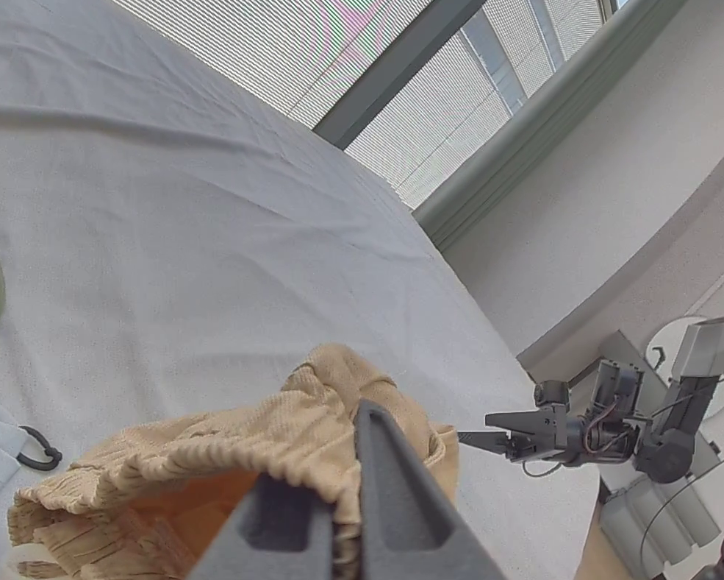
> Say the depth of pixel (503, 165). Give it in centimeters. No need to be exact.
Roughly 190 cm.
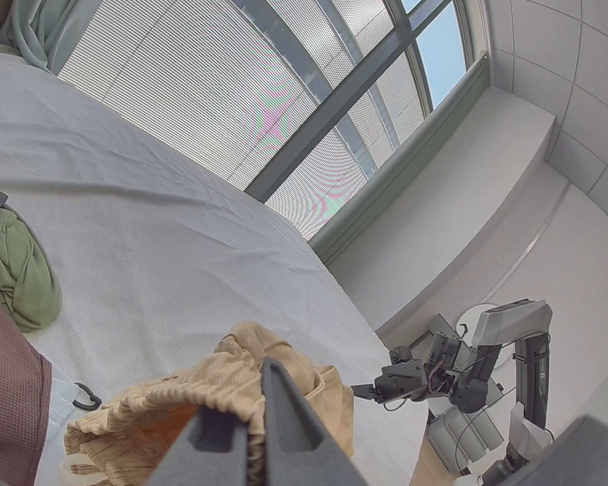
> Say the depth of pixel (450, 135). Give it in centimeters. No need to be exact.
Roughly 212 cm.
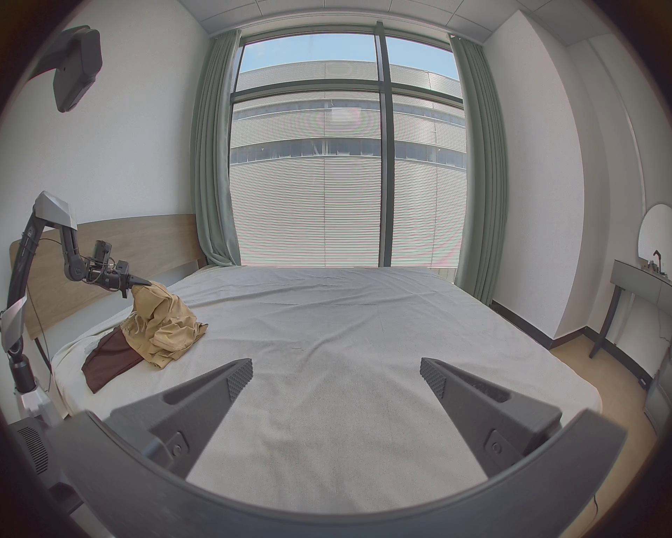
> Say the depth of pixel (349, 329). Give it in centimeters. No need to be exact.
Roughly 63 cm.
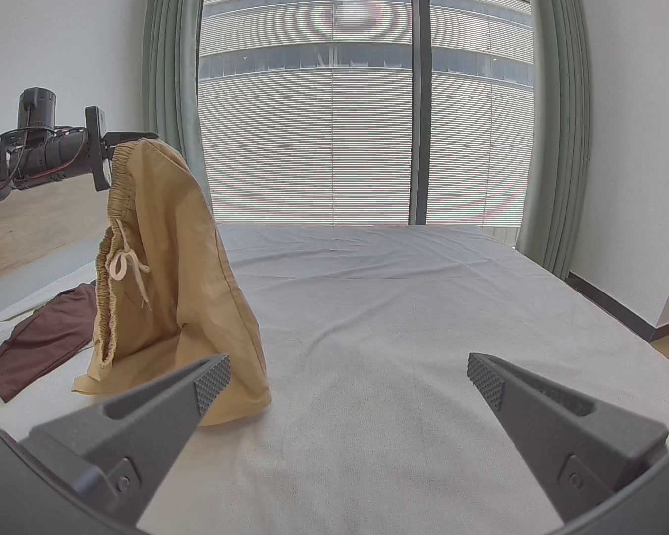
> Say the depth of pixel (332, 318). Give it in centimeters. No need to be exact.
Roughly 63 cm.
